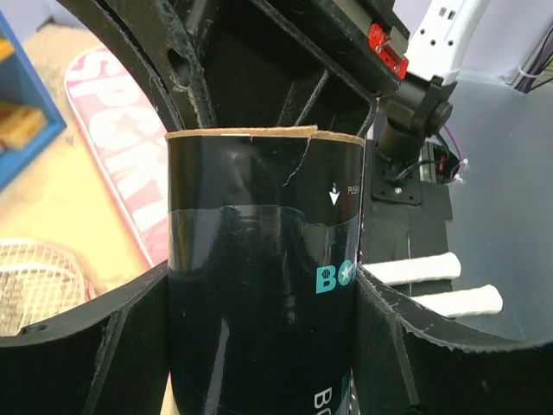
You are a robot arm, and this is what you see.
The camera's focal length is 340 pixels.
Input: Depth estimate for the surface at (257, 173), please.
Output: 0.087 m
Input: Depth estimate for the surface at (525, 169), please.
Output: 0.522 m
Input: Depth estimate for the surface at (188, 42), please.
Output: 0.082 m
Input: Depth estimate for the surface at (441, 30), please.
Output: 0.366 m
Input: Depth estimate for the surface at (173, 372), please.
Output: 0.111 m
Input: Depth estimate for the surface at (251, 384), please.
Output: 0.094 m
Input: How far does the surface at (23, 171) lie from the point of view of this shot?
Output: 0.478 m
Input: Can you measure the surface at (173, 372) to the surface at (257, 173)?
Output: 0.074 m
